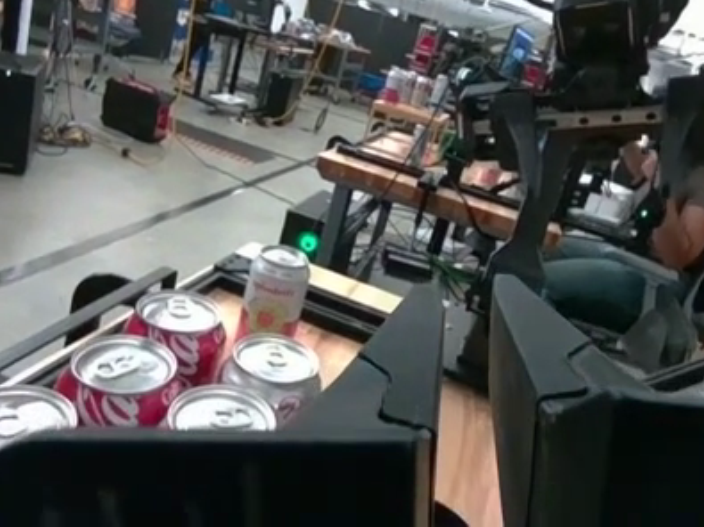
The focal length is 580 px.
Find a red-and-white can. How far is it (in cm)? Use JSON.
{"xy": [122, 385], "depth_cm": 30.0}
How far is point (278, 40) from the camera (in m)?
5.556
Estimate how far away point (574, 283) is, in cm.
198.0
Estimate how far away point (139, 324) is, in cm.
36.1
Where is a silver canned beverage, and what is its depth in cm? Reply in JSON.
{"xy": [216, 408], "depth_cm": 30.3}
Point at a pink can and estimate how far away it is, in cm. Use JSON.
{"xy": [177, 319], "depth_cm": 37.0}
